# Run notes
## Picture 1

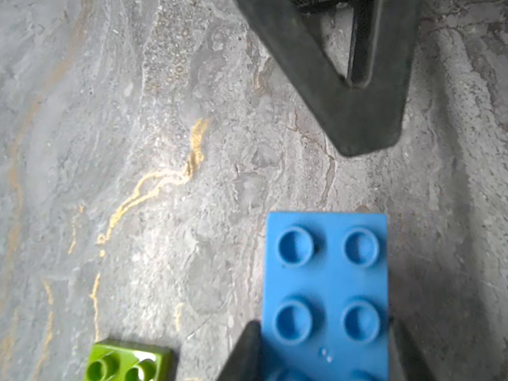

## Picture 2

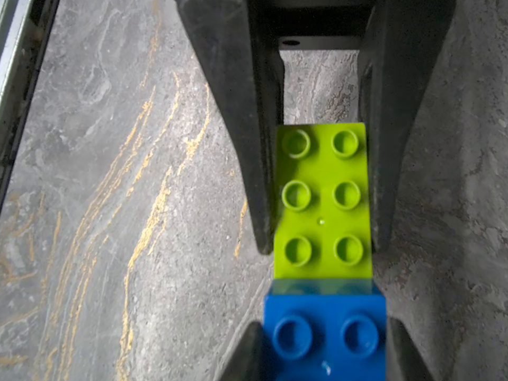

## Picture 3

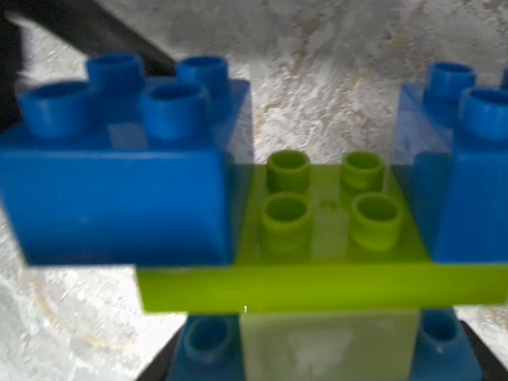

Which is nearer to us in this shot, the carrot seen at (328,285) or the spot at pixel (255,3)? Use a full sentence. Looking at the carrot seen at (328,285) and the spot at pixel (255,3), the camera sits closer to the carrot seen at (328,285).
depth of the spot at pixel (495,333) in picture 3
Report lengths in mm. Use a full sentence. The spot at pixel (495,333) in picture 3 has a depth from the camera of 151 mm.
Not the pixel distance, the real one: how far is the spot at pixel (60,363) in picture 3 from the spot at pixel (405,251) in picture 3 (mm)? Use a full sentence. The Euclidean distance from the spot at pixel (60,363) in picture 3 to the spot at pixel (405,251) in picture 3 measures 211 mm.
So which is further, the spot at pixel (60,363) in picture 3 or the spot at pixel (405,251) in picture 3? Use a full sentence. Depth comparison of the spot at pixel (60,363) in picture 3 and the spot at pixel (405,251) in picture 3: the farther is the spot at pixel (60,363) in picture 3.
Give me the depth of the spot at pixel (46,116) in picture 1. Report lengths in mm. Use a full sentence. The spot at pixel (46,116) in picture 1 has a depth from the camera of 211 mm.
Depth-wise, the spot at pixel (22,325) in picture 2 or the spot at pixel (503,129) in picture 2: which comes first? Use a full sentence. Of the two, the spot at pixel (22,325) in picture 2 and the spot at pixel (503,129) in picture 2, the one nearest the camera is the spot at pixel (503,129) in picture 2.
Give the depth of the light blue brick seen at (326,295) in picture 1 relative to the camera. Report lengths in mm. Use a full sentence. The camera is separated from the light blue brick seen at (326,295) in picture 1 by 88 mm.
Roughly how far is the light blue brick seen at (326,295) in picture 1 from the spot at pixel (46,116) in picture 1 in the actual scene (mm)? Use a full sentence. distance from the light blue brick seen at (326,295) in picture 1 to the spot at pixel (46,116) in picture 1 is roughly 185 mm
